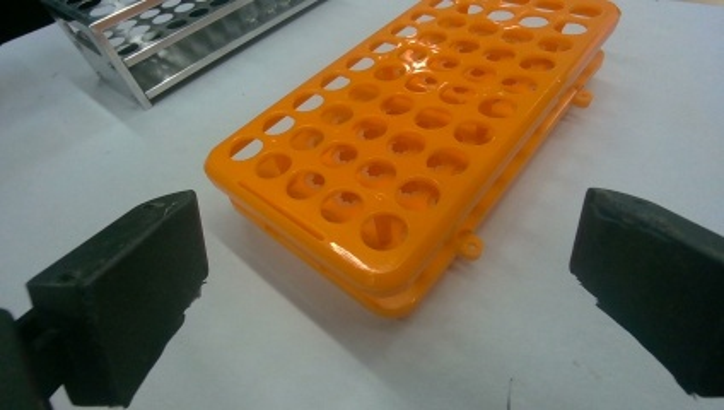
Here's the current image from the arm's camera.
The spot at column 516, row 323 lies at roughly 16.4cm from the camera.
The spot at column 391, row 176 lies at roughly 16.9cm from the camera.
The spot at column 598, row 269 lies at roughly 7.7cm from the camera.
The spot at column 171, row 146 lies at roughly 28.0cm from the camera.
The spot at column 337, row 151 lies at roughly 18.1cm from the camera.
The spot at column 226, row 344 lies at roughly 17.5cm from the camera.
